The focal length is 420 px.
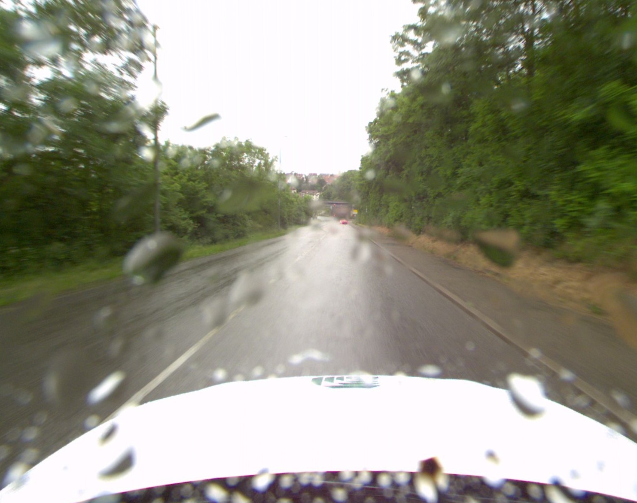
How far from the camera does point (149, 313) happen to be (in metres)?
7.02

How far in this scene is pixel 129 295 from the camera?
28.7 ft

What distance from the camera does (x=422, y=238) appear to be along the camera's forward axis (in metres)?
25.0

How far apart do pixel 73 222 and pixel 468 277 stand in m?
11.9

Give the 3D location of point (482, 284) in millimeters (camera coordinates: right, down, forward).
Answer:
(3848, 738, 9638)

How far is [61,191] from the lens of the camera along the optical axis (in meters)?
13.1

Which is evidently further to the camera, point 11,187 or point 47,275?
point 11,187

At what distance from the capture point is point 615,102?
7689 mm

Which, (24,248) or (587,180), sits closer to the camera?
(587,180)

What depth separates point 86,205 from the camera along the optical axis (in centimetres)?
1507

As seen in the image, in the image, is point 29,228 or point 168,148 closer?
point 29,228

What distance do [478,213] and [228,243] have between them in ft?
45.6

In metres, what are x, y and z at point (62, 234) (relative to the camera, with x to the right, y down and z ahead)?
(-7.34, -0.53, 12.40)

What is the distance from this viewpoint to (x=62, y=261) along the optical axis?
12.7 meters

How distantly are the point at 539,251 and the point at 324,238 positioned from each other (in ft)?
76.1

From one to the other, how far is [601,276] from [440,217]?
1355cm

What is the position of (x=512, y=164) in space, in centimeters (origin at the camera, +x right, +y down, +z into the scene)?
(535, -238, 1103)

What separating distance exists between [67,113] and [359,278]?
7548 mm

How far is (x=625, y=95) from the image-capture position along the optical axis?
7408mm

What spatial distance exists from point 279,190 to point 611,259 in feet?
147

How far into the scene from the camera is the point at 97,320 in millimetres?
6668

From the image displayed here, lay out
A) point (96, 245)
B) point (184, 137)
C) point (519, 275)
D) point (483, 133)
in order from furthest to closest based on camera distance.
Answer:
point (184, 137)
point (483, 133)
point (96, 245)
point (519, 275)

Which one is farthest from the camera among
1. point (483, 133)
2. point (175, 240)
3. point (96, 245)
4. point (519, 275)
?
point (175, 240)
